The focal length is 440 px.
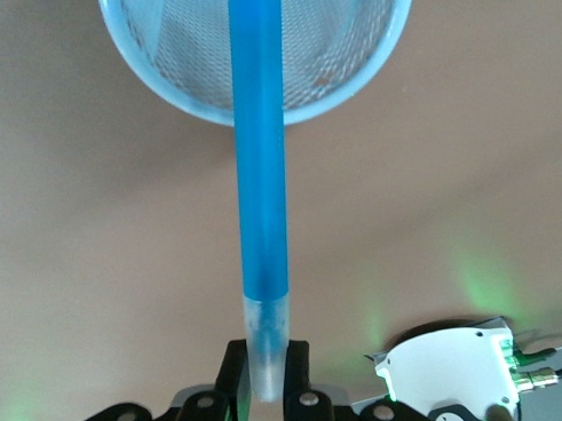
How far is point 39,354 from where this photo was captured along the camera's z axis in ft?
1.764

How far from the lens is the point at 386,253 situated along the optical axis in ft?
1.366

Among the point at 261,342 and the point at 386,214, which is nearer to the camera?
the point at 261,342

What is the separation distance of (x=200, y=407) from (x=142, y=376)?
56.2 centimetres

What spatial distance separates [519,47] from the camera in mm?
252

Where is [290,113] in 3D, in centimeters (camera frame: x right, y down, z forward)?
(0.3, -3.6, 16.2)

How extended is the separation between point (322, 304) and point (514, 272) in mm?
209

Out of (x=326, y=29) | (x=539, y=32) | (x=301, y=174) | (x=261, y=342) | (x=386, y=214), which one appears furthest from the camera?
(x=386, y=214)

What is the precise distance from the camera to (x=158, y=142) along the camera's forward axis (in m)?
0.293

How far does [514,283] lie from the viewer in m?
0.483

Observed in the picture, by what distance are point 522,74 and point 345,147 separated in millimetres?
120

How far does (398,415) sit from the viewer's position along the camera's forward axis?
0.351 ft

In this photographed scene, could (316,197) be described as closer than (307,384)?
No

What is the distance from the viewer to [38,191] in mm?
322

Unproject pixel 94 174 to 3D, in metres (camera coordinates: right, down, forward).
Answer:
(-0.130, -0.025, 0.312)

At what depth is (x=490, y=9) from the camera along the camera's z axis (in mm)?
234

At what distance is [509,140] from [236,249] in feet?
0.776

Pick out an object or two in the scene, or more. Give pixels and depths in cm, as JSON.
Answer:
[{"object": "blue marker", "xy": [256, 144], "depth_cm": 12.7}]
